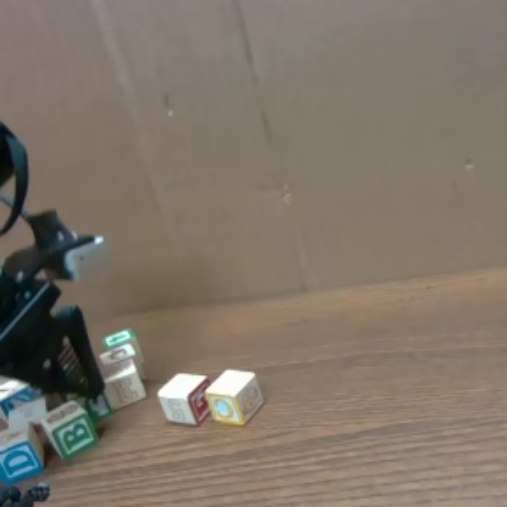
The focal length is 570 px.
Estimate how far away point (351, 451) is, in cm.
38.9
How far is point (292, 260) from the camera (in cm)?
64.3
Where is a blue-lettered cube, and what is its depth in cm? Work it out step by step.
Pixel: (14, 444)
Edges: (7, 428), (24, 478)
Size in pixels = √((24 - 7)² + (478 - 428)²) = 53 px
True size ≈ 4.1 cm
Depth = focal length × true size / size in pixels = 570 × 4.1 / 53 = 44.1 cm
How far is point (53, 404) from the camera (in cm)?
48.2
